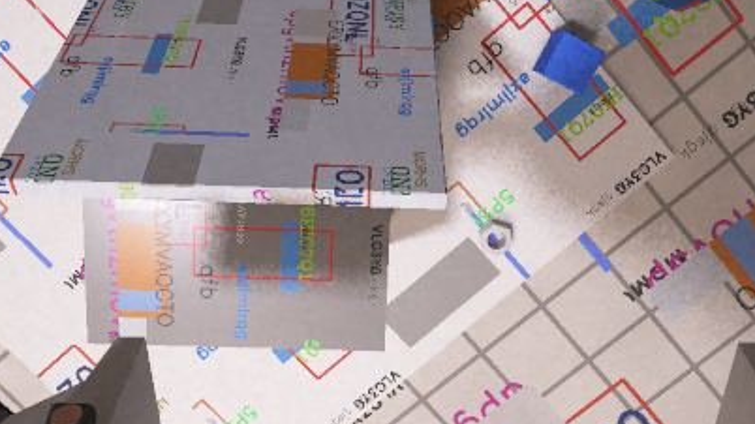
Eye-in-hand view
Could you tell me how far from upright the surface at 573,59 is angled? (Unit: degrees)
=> 90
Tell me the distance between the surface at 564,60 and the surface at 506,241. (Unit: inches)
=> 3.2
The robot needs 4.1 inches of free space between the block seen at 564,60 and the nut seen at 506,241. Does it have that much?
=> No.
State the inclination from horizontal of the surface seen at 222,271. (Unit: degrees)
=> 0
